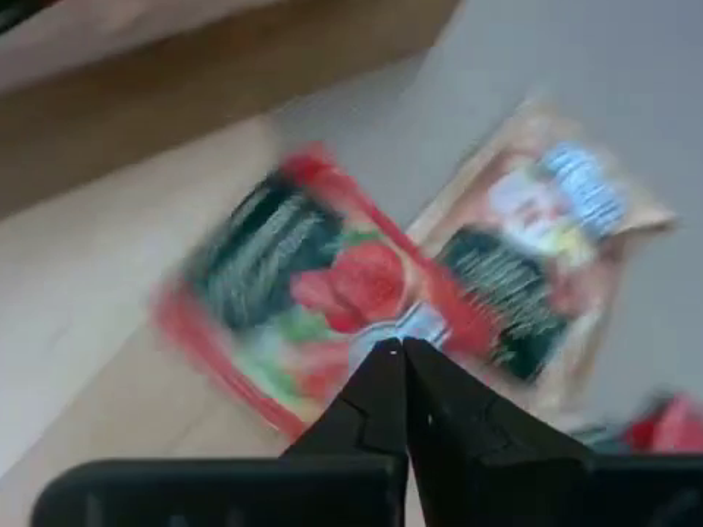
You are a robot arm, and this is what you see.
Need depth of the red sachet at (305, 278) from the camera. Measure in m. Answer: 0.129 metres or so.
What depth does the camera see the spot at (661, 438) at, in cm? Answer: The spot at (661, 438) sits about 14.0 centimetres away.
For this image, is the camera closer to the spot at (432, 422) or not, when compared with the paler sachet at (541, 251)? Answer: yep
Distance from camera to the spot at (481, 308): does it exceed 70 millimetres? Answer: yep
